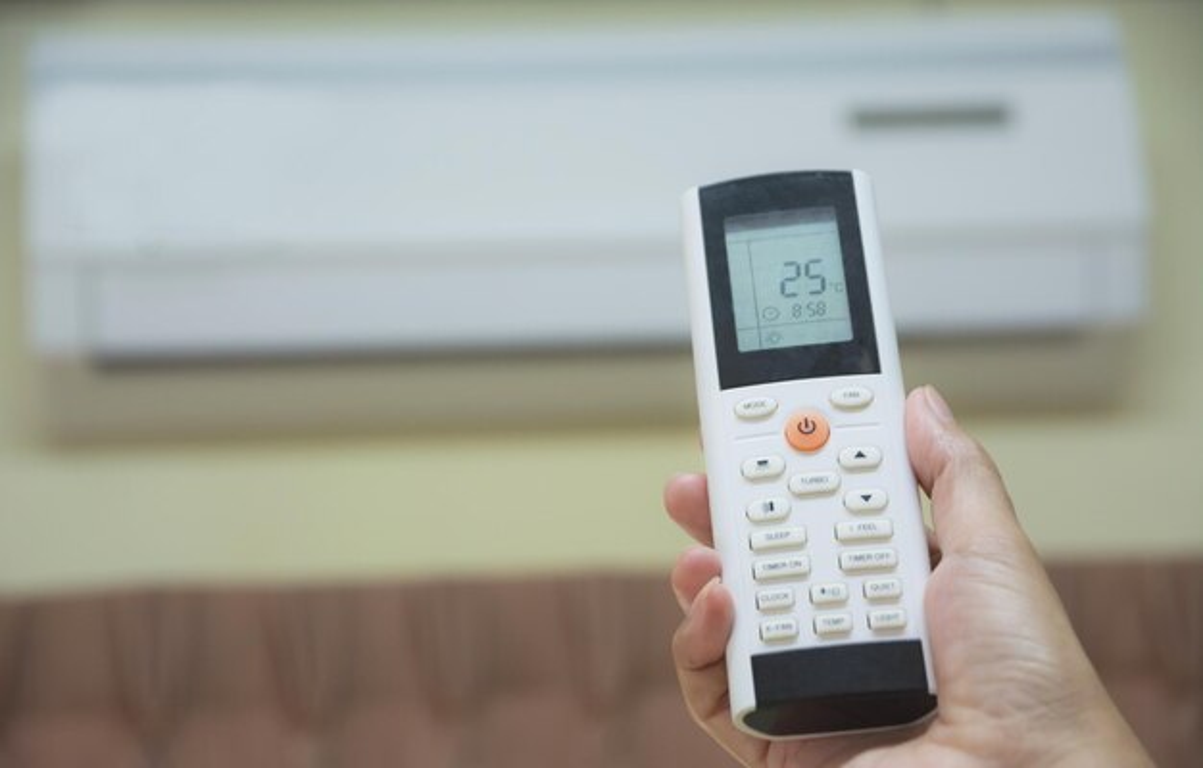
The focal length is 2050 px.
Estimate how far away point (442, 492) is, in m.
0.813
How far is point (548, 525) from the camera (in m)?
0.809
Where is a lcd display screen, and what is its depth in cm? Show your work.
Position in the image: (786, 279)
Edge pixels: (775, 212), (800, 346)
Size in pixels = sqrt((800 - 775)^2 + (346 - 212)^2) = 136 px
Physical size ≈ 3.7 cm
Depth = focal length * physical size / size in pixels = 2050 * 3.7 / 136 = 55.8 cm
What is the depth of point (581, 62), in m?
0.818
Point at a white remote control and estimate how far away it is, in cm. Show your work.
Position in the image: (808, 456)
Edge pixels: (773, 175), (838, 732)
Size in pixels = sqrt((838 - 773)^2 + (732 - 175)^2) = 561 px
Physical size ≈ 14.8 cm
Depth = focal length * physical size / size in pixels = 2050 * 14.8 / 561 = 54.1 cm
